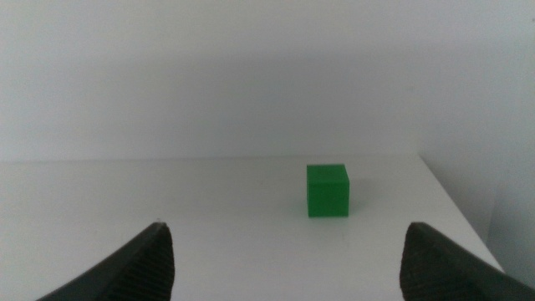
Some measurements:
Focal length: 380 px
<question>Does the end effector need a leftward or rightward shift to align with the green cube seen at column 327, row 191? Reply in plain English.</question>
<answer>The side of the gripper that the green cube seen at column 327, row 191 is on is the right.</answer>
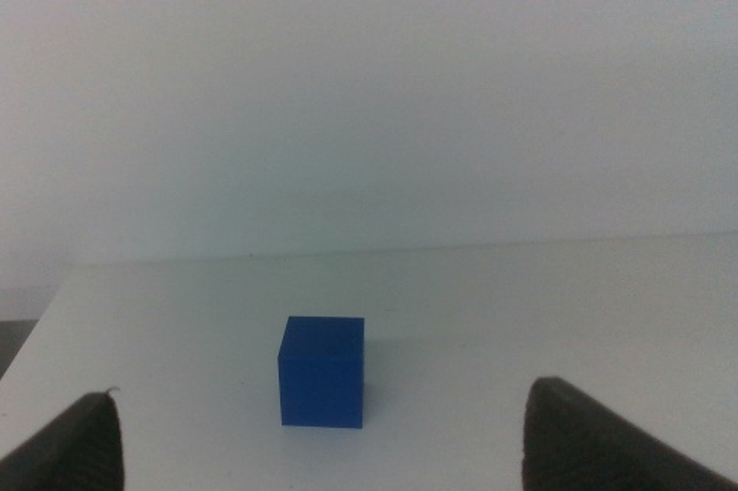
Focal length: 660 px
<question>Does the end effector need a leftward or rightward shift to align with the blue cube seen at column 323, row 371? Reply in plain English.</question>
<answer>The side of the gripper that the blue cube seen at column 323, row 371 is on is the right.</answer>
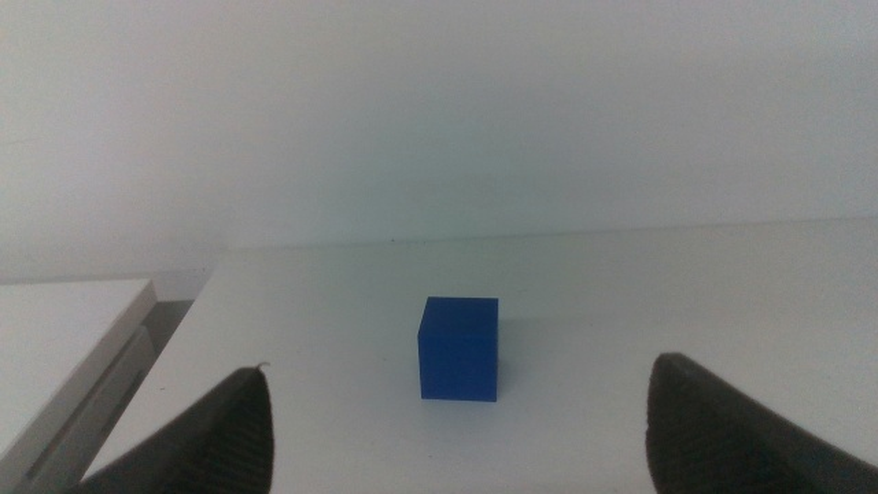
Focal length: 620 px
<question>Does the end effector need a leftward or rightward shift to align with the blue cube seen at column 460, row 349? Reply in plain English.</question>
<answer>The side of the gripper that the blue cube seen at column 460, row 349 is on is the right.</answer>
